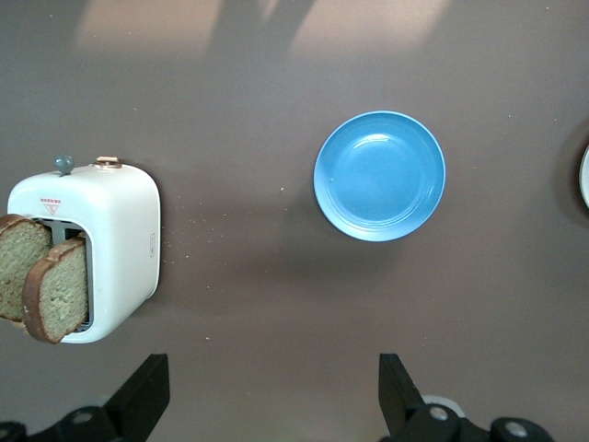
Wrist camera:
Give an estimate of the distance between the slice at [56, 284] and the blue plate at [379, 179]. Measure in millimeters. 453 millimetres.
